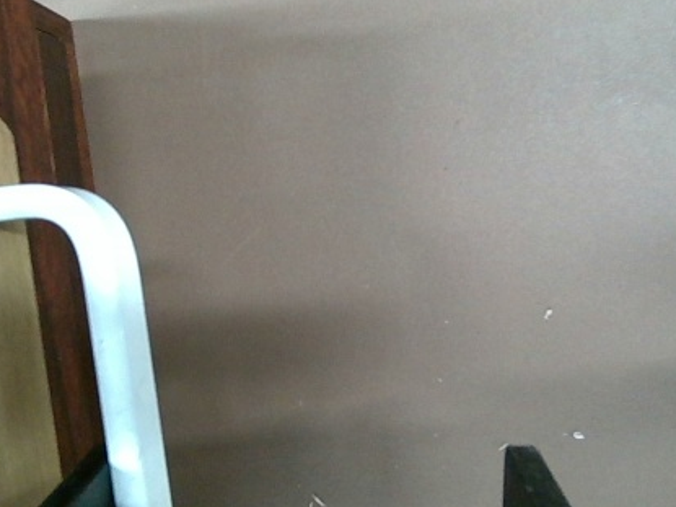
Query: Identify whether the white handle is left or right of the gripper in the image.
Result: Left.
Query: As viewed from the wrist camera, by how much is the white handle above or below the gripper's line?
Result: Up: 66 millimeters.
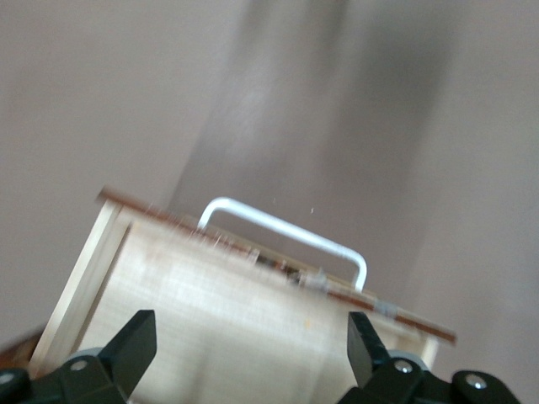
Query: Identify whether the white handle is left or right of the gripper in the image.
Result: Right.
